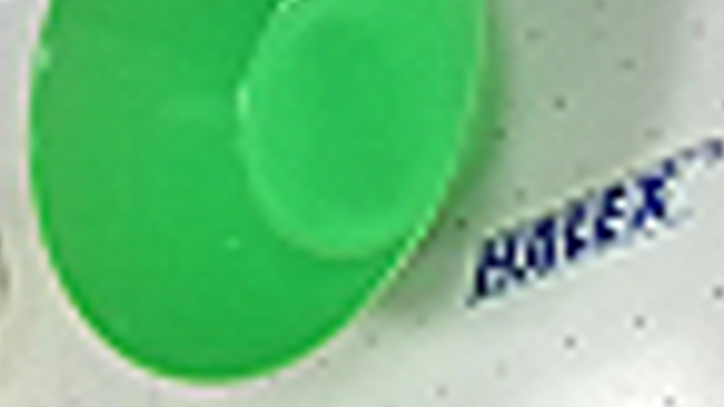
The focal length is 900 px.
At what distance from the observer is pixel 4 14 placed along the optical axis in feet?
1.63

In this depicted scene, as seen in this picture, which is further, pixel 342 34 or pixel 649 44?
pixel 342 34

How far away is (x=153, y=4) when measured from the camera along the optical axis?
1.175 feet

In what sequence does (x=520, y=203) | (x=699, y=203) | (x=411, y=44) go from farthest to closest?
(x=411, y=44) → (x=520, y=203) → (x=699, y=203)

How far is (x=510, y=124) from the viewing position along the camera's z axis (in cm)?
29.4

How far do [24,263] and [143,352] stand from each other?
0.19m

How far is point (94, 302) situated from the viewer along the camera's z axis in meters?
0.32

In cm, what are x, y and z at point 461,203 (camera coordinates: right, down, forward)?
(3.4, 0.0, 30.4)

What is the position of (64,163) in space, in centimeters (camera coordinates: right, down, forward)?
(-11.2, -1.6, 35.3)

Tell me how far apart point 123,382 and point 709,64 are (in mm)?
280

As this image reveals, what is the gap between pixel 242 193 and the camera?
0.36 m

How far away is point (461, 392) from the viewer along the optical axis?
11.72 inches

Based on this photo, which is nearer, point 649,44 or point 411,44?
point 649,44

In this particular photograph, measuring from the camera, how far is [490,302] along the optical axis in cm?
29.3

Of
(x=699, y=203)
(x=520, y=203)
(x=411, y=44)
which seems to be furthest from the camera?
(x=411, y=44)

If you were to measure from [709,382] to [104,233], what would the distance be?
219mm

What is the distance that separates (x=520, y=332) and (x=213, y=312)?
0.11m

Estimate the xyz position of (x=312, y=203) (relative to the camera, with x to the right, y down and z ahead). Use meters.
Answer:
(-0.018, 0.000, 0.347)

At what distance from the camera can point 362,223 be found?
33.0 cm

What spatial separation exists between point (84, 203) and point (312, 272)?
9.2 cm

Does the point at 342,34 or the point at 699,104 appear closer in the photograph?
the point at 699,104

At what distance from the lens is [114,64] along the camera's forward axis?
1.182 ft

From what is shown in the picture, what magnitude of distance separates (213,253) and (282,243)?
26mm
